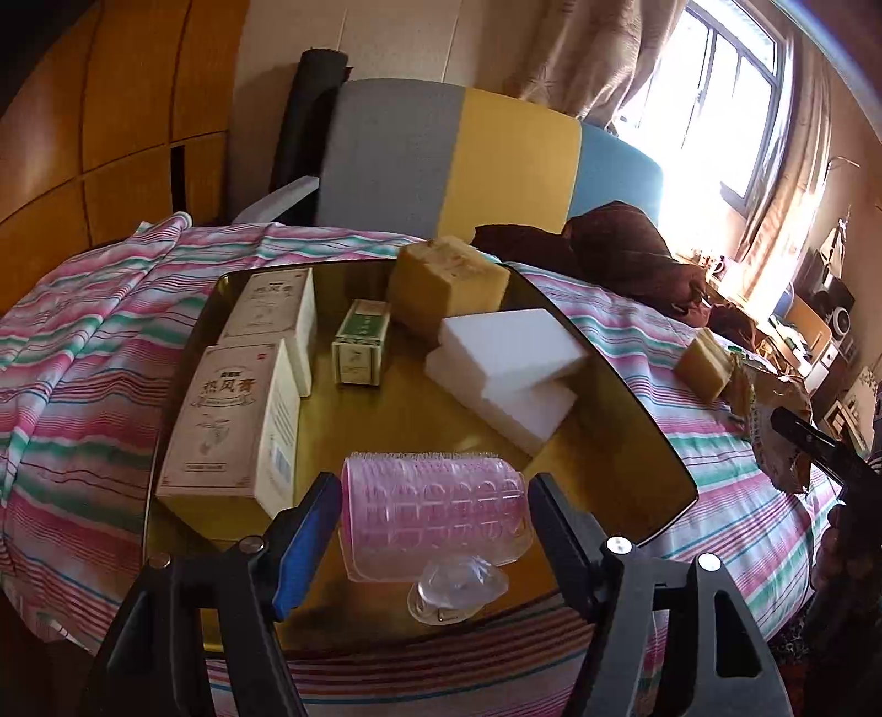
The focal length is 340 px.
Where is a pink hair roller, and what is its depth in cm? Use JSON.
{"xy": [436, 519], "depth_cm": 10.7}
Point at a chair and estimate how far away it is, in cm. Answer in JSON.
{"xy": [469, 160], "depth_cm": 81.0}
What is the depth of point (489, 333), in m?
0.219
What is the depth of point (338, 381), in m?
0.221
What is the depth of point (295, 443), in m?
0.179
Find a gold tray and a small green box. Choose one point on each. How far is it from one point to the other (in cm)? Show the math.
Gold tray: at (397, 419), depth ≈ 21.6 cm
Small green box: at (361, 342), depth ≈ 20.9 cm
Gap across the image ≈ 5.4 cm
Depth gap = 21.6 − 20.9 = 0.7 cm
Straight-line distance = √(gap across the image² + depth gap²) = √(5.4² + 0.7²) = 5.4 cm
